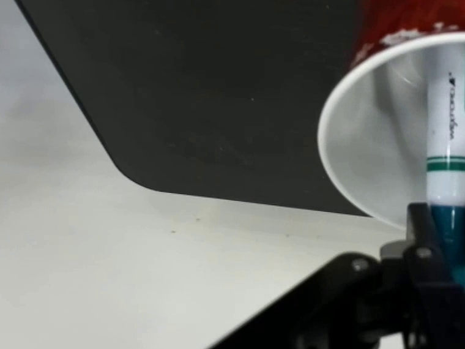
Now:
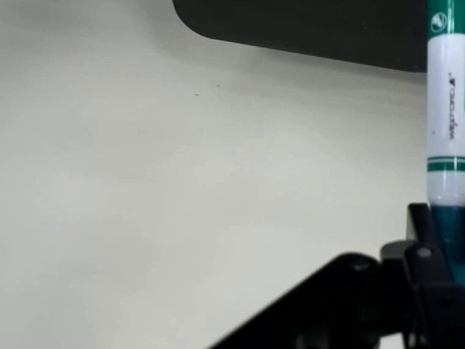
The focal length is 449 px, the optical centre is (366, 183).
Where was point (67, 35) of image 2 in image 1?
[56, 169]
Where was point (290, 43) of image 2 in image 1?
[244, 194]
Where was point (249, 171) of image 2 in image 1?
[217, 325]
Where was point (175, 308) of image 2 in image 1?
out of view
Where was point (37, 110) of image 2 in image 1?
[12, 254]
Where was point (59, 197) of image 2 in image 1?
out of view
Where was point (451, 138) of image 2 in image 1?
moved
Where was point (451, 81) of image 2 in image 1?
moved
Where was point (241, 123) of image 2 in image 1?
[216, 264]
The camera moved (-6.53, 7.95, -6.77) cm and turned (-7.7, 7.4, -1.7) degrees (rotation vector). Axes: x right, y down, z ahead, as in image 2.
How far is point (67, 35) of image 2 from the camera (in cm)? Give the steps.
Match in image 1: (56, 169)
Lens distortion: small
Without the rotation = (56, 169) rotated by (7.7, -7.4, 1.7) degrees = (-43, 92)
Disparity in x = -43 − 67 = -110 px
Pixels from centre = -43 − 366 = -409 px
Depth = (focal length × move right − pixels from centre × move ahead) ÷ disparity = (449 × (-6.53) − (-409) × (-6.77)) ÷ (-110) = (-2931.97 − 2768.93) ÷ (-110) = -5700.9 ÷ (-110) = 51.8 cm
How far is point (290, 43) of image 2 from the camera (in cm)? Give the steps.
Match in image 1: (244, 194)
Lens distortion: small
Without the rotation = (244, 194) rotated by (7.7, -7.4, 1.7) degrees = (179, 128)
Disparity in x = 179 − 290 = -111 px
Pixels from centre = 179 − 366 = -187 px
Depth = (focal length × move right − pixels from centre × move ahead) ÷ disparity = (449 × (-6.53) − (-187) × (-6.77)) ÷ (-111) = (-2931.97 − 1265.99) ÷ (-111) = -4197.96 ÷ (-111) = 37.8 cm
